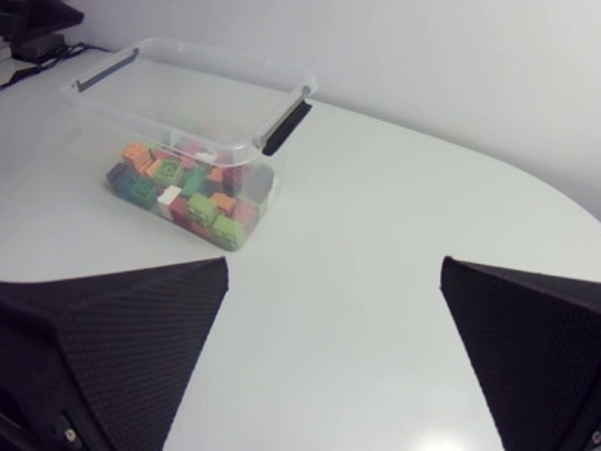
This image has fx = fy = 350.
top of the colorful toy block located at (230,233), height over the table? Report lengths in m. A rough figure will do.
about 0.06 m
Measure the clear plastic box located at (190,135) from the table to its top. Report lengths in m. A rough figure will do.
about 0.18 m
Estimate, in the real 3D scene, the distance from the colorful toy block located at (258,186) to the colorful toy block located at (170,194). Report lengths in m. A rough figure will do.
about 0.10 m
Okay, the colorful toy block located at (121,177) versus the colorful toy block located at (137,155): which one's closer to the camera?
the colorful toy block located at (137,155)
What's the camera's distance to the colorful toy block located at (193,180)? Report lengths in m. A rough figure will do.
about 0.33 m
